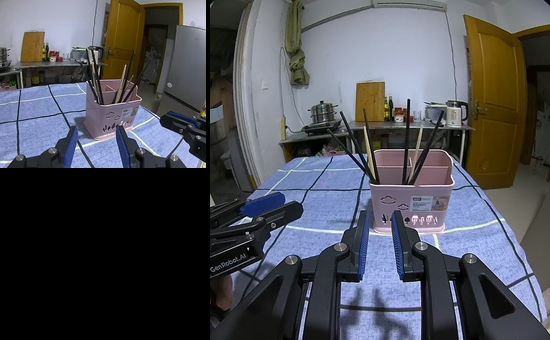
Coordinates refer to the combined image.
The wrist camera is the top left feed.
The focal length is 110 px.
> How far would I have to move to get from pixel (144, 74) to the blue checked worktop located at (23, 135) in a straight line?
3831 mm
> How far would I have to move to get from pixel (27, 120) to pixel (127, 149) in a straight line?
349 mm
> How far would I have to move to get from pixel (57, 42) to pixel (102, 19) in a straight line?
883 mm
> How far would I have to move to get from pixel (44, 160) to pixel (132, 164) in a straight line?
60 mm
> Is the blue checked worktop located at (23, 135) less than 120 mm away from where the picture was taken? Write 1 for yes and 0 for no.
0
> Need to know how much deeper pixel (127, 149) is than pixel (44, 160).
20 mm
